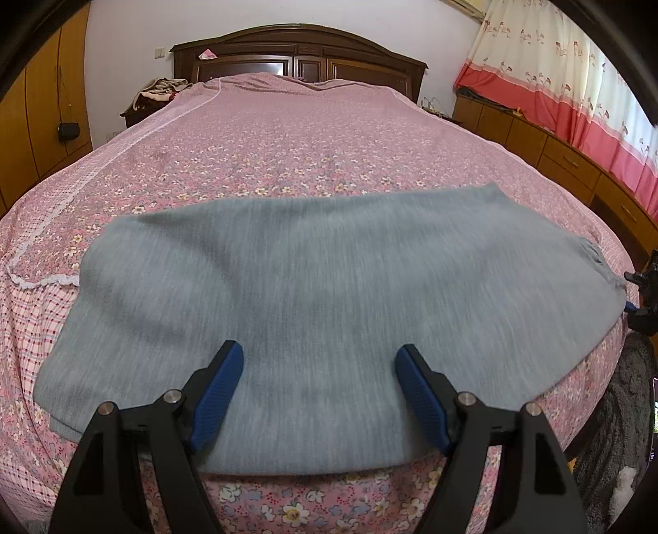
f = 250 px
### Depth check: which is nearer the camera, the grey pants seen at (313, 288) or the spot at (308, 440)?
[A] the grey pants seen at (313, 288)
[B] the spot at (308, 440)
B

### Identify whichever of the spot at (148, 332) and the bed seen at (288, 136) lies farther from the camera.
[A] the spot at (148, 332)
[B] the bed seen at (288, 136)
B

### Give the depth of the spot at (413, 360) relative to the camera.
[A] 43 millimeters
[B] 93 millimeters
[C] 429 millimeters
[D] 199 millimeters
B

